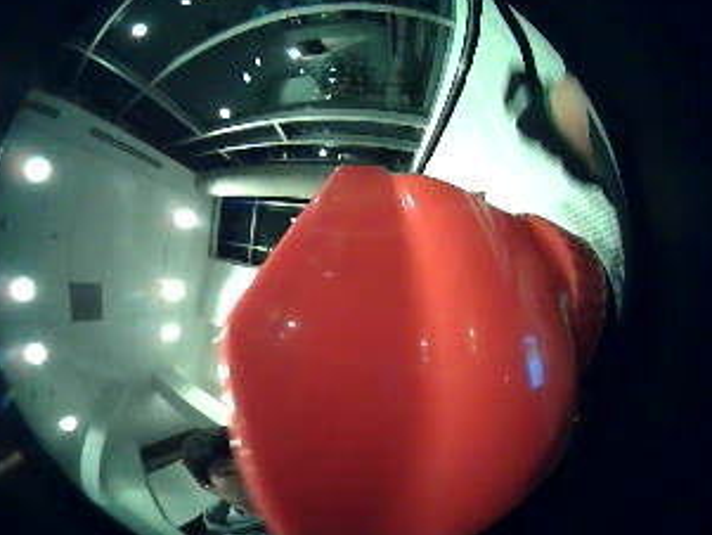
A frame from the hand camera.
Depth estimate for point <315, 114>, please. Give it in feet. Number only.
6.0
Say the depth of point <251, 178>. Give it in feet. Number only.
8.6
Which is closer to where the photo was taken from, point <266, 169> or point <244, 124>?
point <244, 124>
